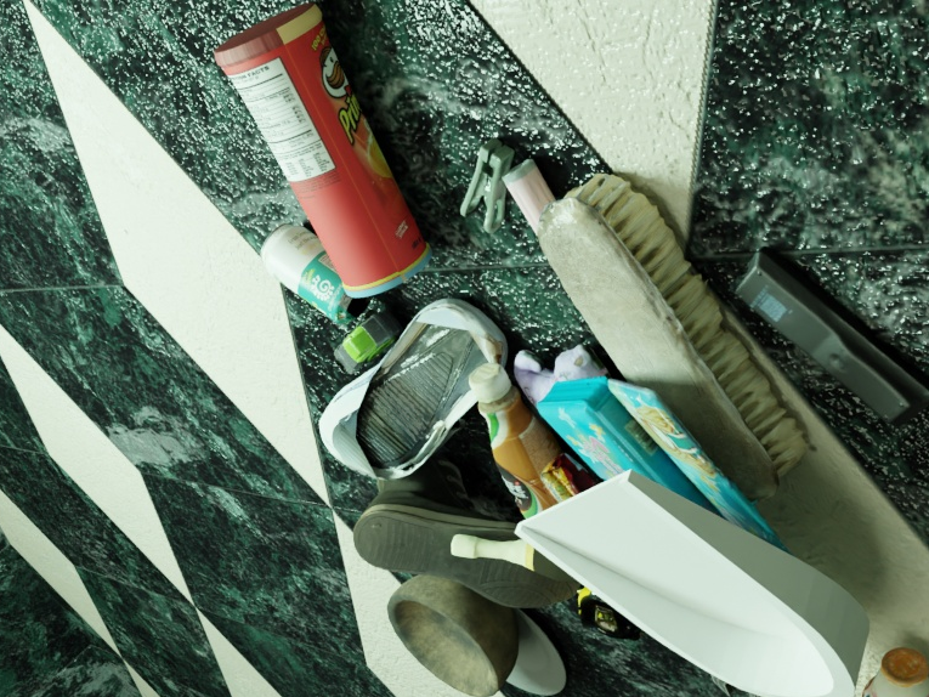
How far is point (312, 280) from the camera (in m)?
1.00
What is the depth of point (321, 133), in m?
0.84
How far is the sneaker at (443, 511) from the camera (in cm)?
112.7
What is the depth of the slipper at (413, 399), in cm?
105.1
